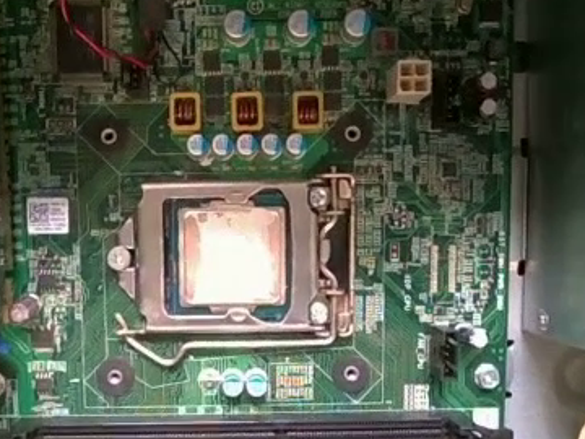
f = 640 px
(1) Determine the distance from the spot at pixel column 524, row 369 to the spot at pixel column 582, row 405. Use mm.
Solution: 24 mm
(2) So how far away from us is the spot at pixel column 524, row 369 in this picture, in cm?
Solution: 22.0 cm
